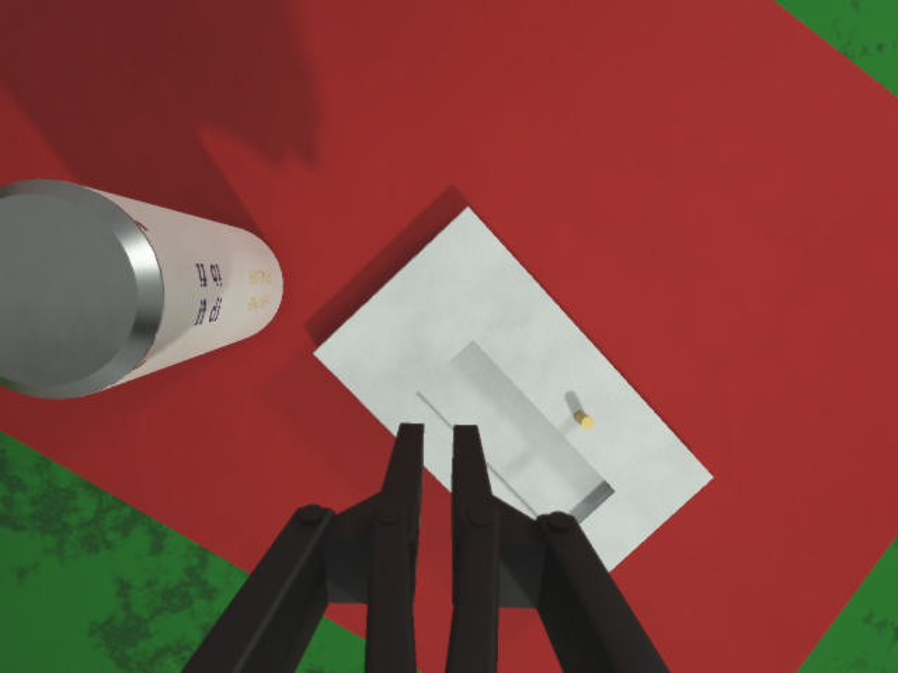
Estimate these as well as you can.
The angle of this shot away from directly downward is 7°.
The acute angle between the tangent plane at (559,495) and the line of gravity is 90°.
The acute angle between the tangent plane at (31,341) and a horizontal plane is 0°.
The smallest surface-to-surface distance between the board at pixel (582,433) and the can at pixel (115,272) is 2.5 cm.
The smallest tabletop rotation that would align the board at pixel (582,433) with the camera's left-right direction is 47°.
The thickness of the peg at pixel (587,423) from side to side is 0.6 cm.
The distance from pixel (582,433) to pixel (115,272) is 20.4 cm.
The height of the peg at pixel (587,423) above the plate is 1.3 cm.
